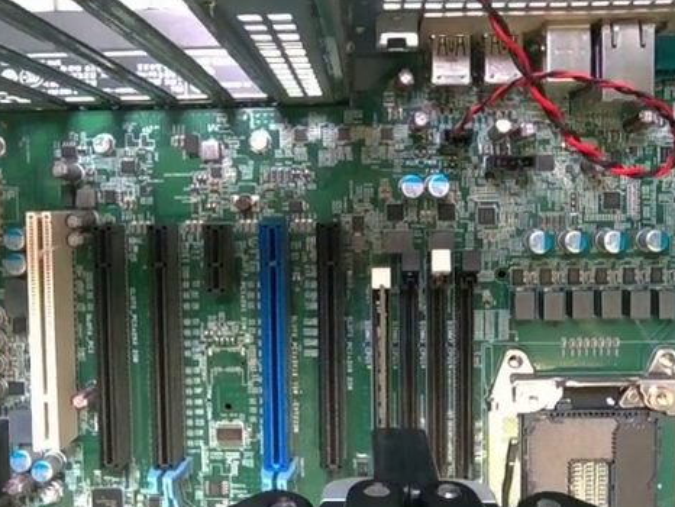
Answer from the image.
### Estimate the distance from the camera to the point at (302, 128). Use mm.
It's 211 millimetres away.

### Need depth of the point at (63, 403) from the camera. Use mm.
Estimated at 212 millimetres.

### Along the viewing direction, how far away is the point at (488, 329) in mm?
It's roughly 212 millimetres from the lens.

